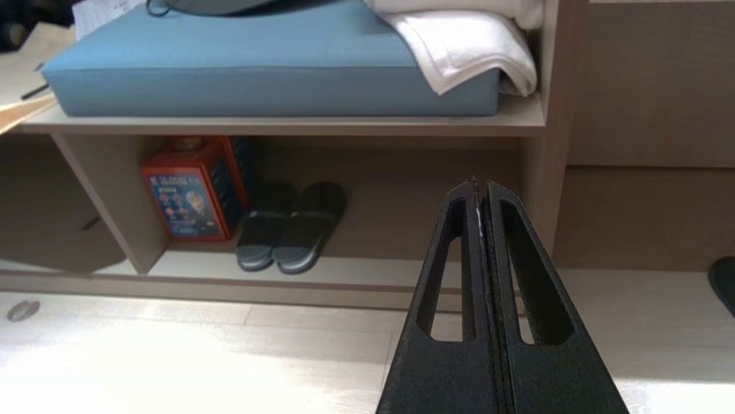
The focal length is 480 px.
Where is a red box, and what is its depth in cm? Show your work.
Pixel: (187, 177)
Edges: (178, 151), (208, 240)
Span in the image = √((208 - 178)² + (240 - 151)²) = 94 px
True span ≈ 19.8 cm
Distance = focal length × true span / span in the image = 480 × 19.8 / 94 = 101.1 cm
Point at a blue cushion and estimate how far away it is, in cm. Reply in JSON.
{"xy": [306, 59], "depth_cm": 71.0}
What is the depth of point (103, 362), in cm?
91.7
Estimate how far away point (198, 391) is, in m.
0.863
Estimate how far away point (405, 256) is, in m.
1.004
